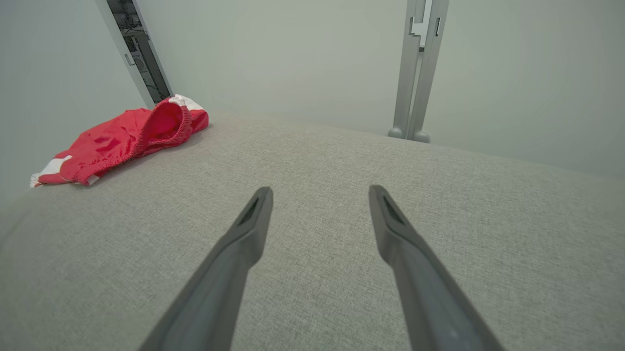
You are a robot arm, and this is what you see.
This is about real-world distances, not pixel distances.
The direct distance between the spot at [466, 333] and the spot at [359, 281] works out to 0.147 m.
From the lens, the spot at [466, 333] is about 0.052 m away.
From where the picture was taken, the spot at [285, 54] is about 0.711 m away.
